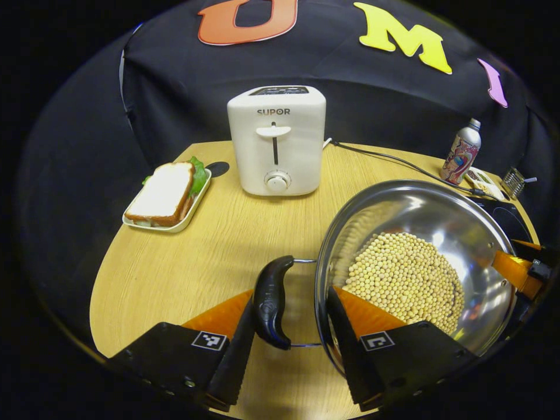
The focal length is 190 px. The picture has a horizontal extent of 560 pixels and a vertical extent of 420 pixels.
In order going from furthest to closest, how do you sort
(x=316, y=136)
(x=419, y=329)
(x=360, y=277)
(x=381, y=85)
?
(x=381, y=85) > (x=316, y=136) > (x=360, y=277) > (x=419, y=329)

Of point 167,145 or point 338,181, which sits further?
point 167,145

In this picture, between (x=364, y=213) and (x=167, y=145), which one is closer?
(x=364, y=213)

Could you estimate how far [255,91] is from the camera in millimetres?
225

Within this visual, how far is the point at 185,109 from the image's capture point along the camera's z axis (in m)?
0.412

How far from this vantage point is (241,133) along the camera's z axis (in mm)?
192

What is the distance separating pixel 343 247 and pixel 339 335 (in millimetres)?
108

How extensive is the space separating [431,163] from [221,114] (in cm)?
57.9

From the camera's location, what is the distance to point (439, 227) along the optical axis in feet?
0.593

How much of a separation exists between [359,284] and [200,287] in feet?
0.545

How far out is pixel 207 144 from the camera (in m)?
0.420

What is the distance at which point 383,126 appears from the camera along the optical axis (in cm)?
45.1

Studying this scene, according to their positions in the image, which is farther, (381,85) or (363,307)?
(381,85)

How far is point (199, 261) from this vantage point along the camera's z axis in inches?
7.66

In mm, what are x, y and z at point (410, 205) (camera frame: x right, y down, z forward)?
(158, -8, 187)

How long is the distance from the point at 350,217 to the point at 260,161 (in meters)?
0.128

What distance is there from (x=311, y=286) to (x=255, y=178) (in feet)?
0.533

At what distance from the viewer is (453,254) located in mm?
162

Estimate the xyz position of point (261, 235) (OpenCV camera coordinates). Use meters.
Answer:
(-0.023, 0.034, 0.221)

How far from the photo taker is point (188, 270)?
0.607 ft

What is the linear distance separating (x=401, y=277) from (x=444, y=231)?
105 mm

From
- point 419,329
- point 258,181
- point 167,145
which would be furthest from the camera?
point 167,145

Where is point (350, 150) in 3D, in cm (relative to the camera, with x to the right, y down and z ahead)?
(15.6, -15.2, 37.7)
